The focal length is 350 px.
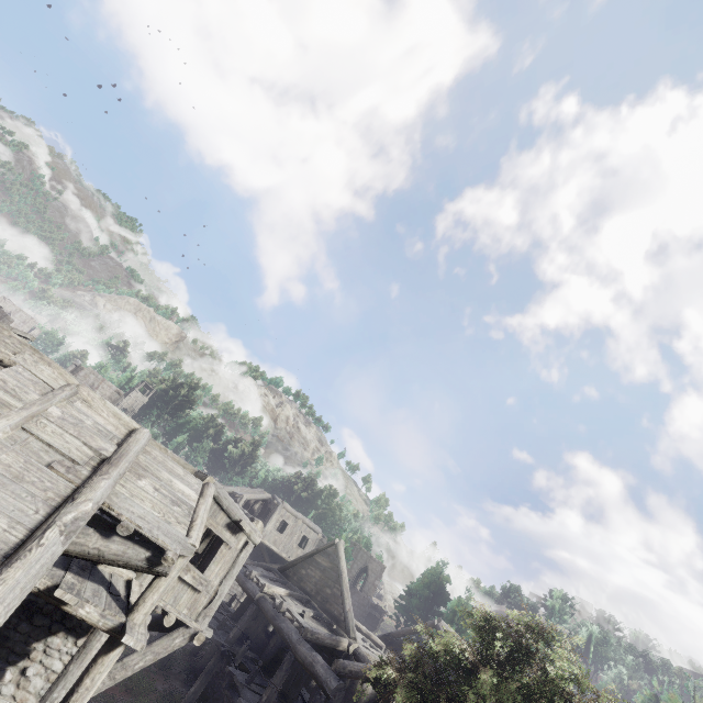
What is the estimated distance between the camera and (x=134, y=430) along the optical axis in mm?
9766

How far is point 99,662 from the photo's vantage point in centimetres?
700

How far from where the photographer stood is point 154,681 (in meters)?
16.6

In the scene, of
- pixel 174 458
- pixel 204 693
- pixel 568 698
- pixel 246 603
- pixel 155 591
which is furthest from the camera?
pixel 246 603

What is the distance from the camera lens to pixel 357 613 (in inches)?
1593

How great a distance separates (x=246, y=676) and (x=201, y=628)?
21.6ft

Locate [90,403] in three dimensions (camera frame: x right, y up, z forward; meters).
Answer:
(-6.98, -1.40, 9.41)

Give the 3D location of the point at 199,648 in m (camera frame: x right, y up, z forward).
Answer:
(-8.96, -17.50, 20.70)

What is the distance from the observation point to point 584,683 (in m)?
8.10

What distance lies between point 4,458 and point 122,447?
94.6 inches

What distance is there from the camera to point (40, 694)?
7977mm

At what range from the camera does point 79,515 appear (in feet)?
20.8

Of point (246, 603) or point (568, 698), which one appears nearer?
point (568, 698)

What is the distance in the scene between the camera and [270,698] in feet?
40.4

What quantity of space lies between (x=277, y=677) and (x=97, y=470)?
10.9m

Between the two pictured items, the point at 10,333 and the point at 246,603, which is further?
the point at 246,603

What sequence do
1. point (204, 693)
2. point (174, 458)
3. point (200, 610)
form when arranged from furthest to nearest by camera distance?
1. point (204, 693)
2. point (174, 458)
3. point (200, 610)

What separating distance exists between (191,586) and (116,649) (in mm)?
2919

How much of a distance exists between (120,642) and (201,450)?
257ft

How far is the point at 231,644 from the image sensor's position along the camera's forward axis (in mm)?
15625

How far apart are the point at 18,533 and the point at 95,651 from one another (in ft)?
17.8

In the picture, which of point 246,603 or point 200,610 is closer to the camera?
point 200,610

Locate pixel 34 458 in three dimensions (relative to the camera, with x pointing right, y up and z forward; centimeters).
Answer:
(-624, -211, 693)
